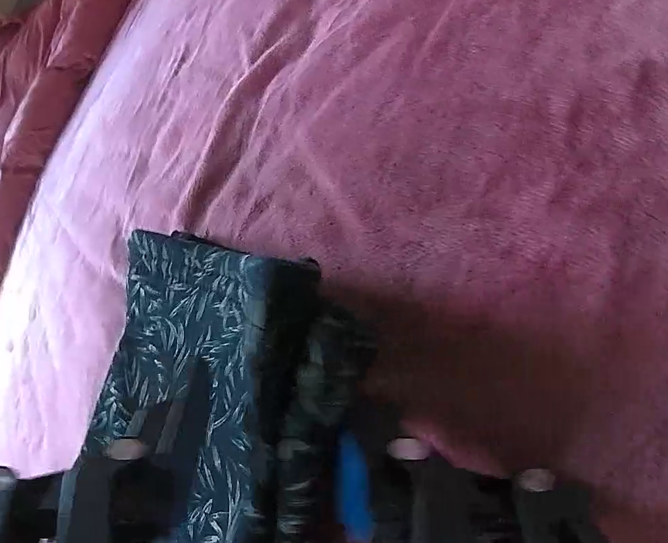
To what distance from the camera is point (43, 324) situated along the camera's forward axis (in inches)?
14.23

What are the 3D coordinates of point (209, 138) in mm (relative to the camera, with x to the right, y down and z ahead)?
(-67, -73, 220)

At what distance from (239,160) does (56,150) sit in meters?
0.847

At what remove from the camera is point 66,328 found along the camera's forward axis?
0.975 ft

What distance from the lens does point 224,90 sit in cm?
23.0

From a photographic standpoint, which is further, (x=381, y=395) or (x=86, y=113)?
(x=86, y=113)

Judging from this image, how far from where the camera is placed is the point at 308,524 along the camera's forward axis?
9.9 centimetres

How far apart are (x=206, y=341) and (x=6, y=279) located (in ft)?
2.989

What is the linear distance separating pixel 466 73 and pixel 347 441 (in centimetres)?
11.3

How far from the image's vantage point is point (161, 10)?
0.487 meters

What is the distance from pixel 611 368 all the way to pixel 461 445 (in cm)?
3.8

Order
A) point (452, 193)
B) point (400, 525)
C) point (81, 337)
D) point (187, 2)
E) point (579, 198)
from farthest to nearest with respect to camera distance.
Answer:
point (187, 2) > point (81, 337) > point (452, 193) > point (579, 198) > point (400, 525)

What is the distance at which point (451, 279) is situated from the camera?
10.7 cm

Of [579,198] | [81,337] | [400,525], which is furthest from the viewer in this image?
[81,337]

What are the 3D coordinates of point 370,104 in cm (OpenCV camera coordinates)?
(1.5, -6.0, 14.9)

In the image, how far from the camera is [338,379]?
97 millimetres

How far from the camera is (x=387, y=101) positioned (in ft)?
0.469

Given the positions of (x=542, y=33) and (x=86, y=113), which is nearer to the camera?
(x=542, y=33)

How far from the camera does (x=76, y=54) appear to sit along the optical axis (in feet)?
2.782

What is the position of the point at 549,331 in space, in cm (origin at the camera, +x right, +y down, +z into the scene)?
(4.8, 1.3, 8.6)

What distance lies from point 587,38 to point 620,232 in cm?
6.1

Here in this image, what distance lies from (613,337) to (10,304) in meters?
0.805

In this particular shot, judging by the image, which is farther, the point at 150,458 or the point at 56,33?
the point at 56,33
